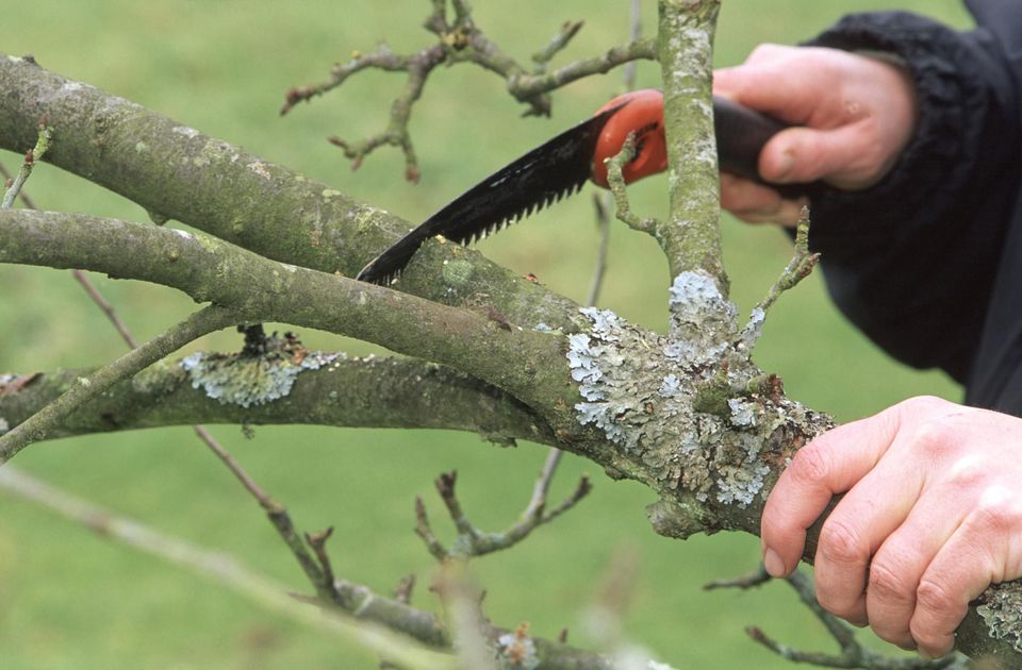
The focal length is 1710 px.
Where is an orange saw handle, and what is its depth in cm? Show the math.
Position in the image: (653, 141)
Endpoints: (602, 131), (817, 184)
Apparent span = sqrt((817 - 602)^2 + (184 - 131)^2) = 221 px
Physical span ≈ 13.1 cm
Depth = focal length * physical span / apparent span = 1710 * 13.1 / 221 = 101.4 cm
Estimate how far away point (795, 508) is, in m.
0.744
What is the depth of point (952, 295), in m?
1.260
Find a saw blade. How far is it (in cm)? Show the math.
Position in the image: (503, 197)
Endpoints: (360, 280), (624, 103)
Apparent span = sqrt((624 - 360)^2 + (280 - 103)^2) = 318 px
Physical span ≈ 16.9 cm
Depth = focal length * physical span / apparent span = 1710 * 16.9 / 318 = 90.9 cm
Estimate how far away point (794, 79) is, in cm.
114.4
